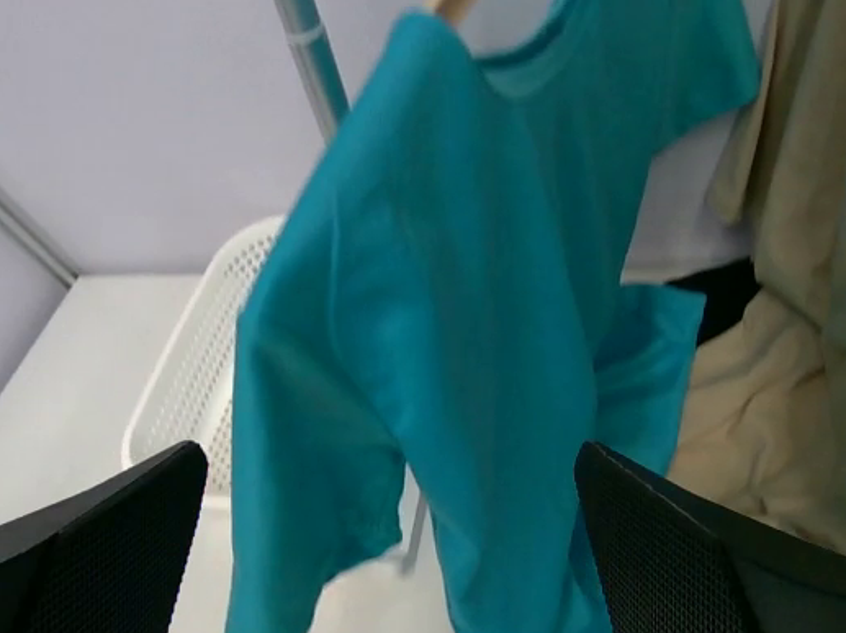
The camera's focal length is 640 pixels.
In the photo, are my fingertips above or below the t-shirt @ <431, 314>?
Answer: below
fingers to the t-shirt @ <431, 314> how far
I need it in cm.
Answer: around 10.0 centimeters
